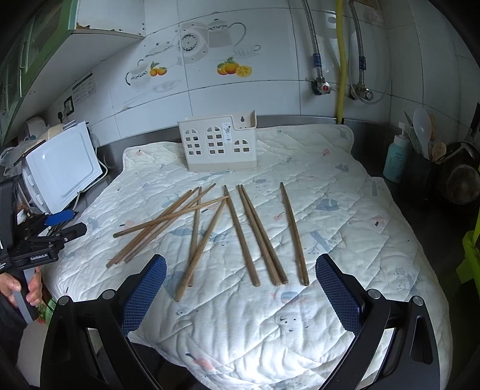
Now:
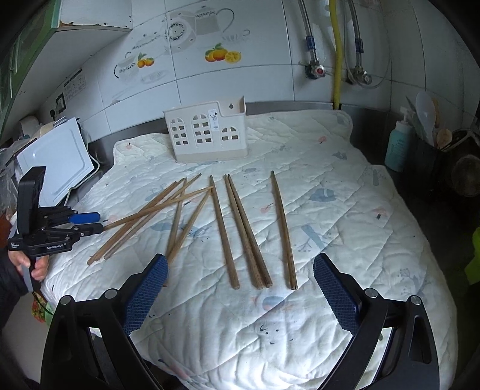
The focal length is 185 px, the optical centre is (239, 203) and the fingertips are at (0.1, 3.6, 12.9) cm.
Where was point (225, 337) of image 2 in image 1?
[250, 328]
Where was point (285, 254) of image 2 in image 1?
[297, 255]
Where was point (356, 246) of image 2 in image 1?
[357, 249]
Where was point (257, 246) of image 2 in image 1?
[273, 249]
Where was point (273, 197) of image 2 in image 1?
[283, 206]
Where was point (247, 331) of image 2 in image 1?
[268, 322]
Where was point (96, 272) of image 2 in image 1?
[116, 275]
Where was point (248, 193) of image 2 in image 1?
[261, 203]
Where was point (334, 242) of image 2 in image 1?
[338, 246]
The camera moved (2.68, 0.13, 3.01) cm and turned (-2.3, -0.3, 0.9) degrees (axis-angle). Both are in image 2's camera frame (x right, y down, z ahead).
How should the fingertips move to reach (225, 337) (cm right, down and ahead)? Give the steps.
In image 1: (250, 328)
Lens distortion: too large to triangulate
Depth by eye ≈ 13.5 cm
Right of the camera ≈ -1.3 cm
Down from the camera ≈ 12.0 cm
Offset = (right, down, depth) - fingertips = (-1.3, 12.0, 13.5) - (0.1, 3.6, 12.9) = (-1.4, 8.4, 0.6) cm
Would closing now pinch that exact spot? no
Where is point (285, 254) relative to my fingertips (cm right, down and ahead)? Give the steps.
In image 1: (297, 255)
Lens distortion: too large to triangulate
Depth by eye ≈ 20.3 cm
Right of the camera ≈ 5.3 cm
Down from the camera ≈ 5.8 cm
Offset = (right, down, depth) - fingertips = (5.3, 5.8, 20.3) - (0.1, 3.6, 12.9) = (5.2, 2.2, 7.4) cm
Would closing now pinch that exact spot? no
